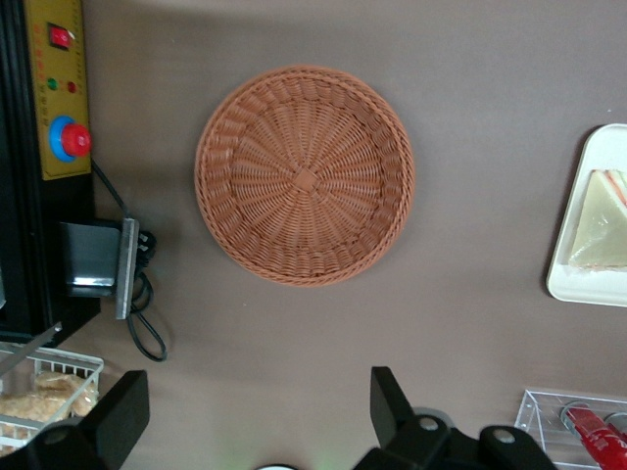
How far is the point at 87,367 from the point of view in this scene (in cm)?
64.1

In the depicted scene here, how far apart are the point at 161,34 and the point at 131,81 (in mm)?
77

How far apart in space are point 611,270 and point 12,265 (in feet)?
2.746

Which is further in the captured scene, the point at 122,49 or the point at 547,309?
the point at 547,309

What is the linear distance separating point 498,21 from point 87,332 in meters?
0.784

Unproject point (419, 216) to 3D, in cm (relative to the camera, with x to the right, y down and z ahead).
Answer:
(15.5, -3.5, 56.9)

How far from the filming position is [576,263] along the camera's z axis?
57.5 cm

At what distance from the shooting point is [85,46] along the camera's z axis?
51.9cm

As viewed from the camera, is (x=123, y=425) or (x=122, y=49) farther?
(x=122, y=49)

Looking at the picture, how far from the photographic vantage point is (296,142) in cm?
53.1

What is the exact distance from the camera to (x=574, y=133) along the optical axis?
20.78 inches

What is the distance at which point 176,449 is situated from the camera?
70.7 cm

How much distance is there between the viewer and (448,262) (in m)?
0.587

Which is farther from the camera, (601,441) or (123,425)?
(601,441)

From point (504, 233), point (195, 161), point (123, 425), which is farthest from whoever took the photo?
point (504, 233)

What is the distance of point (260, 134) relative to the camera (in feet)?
1.740

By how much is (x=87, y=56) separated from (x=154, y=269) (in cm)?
31.9

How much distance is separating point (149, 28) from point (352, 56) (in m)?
0.277

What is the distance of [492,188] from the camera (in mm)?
553

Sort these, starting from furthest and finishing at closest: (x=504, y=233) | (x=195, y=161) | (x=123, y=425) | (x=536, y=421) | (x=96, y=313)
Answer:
(x=536, y=421), (x=96, y=313), (x=504, y=233), (x=195, y=161), (x=123, y=425)

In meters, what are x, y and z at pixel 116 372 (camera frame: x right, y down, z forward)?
(-0.352, 0.233, 0.664)

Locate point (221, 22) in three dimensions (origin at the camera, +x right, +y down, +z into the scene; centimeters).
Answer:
(-12.6, -29.2, 50.6)

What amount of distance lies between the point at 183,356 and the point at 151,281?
144 millimetres
